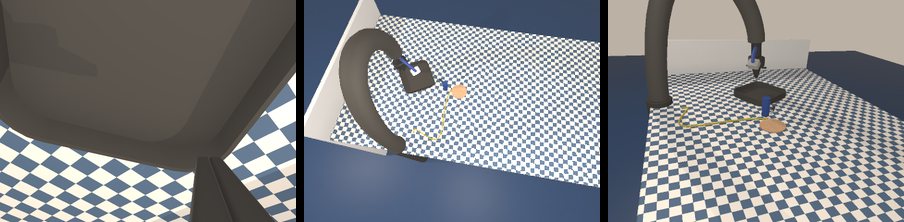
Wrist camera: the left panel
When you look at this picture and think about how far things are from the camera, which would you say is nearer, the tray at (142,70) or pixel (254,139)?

Should be the tray at (142,70).

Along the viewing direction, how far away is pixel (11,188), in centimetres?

The camera is 24.4cm from pixel (11,188).

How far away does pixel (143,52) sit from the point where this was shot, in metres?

Around 0.134m.

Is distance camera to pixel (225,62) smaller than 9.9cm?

no

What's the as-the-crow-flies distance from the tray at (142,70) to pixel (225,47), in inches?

About 2.1in, straight-line.

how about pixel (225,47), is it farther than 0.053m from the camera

yes

